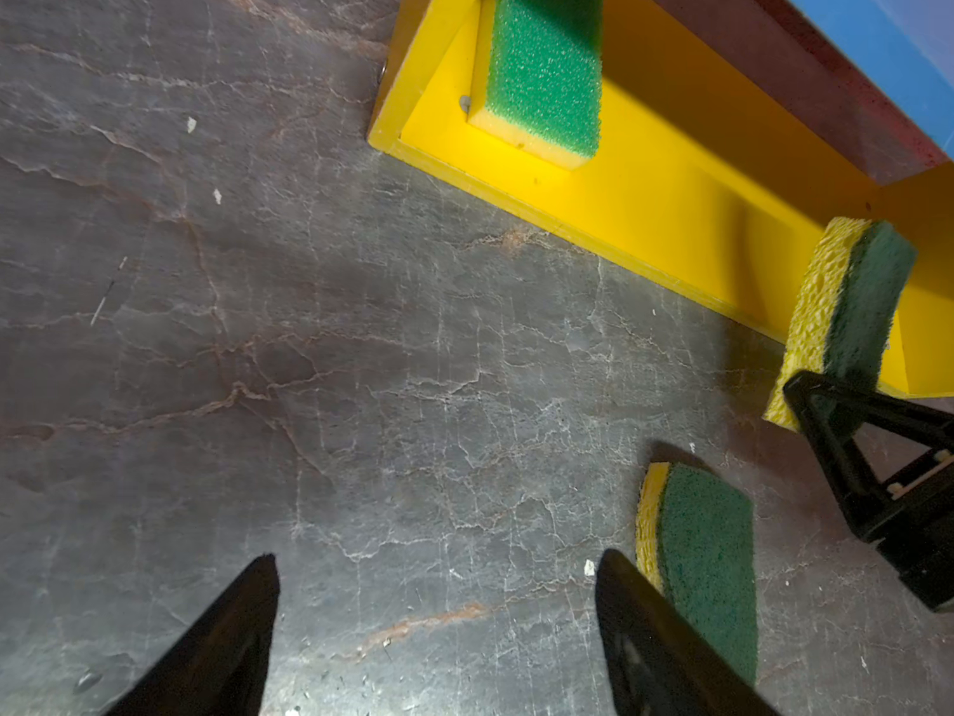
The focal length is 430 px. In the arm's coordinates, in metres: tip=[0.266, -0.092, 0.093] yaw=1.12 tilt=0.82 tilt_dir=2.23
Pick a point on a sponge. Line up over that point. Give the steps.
Sponge: pixel (869, 297)
Going straight down, the gripper lands at: (344, 518)
Gap right in the image ≈ 0.256 m
Gap up in the image ≈ 0.097 m
Image right, in the arm's axes = (cos(yaw), sin(yaw)) = (cos(1.12), sin(1.12)) = (0.436, 0.900)
Image up, in the arm's axes = (-sin(yaw), cos(yaw)) = (-0.900, 0.436)
Move = gap right × image right + gap up × image up = 0.256 × (0.436, 0.900) + 0.097 × (-0.900, 0.436) = (0.024, 0.273) m
New position = tip + move = (0.266, -0.092) + (0.024, 0.273) = (0.290, 0.181) m
Distance to move = √(0.024² + 0.273²) = 0.274 m
Lined up already (within 0.02 m)? 0.274 ≥ 0.02, so no
